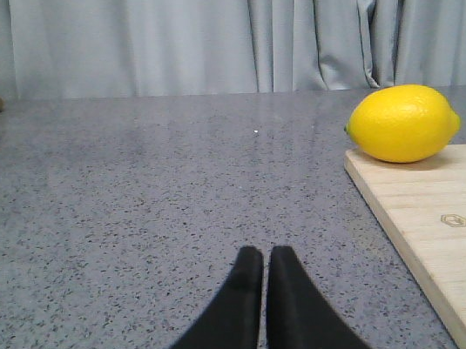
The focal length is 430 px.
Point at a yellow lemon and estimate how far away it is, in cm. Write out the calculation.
Location: (402, 124)
Edge pixels: (371, 155), (436, 90)
Size in pixels = √((436 - 371)² + (155 - 90)²) = 92 px
Actual size ≈ 7.3 cm
Depth = focal length × actual size / size in pixels = 430 × 7.3 / 92 = 34.1 cm
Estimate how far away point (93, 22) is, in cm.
64.3
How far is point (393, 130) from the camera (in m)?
0.34
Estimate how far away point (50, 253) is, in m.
0.29
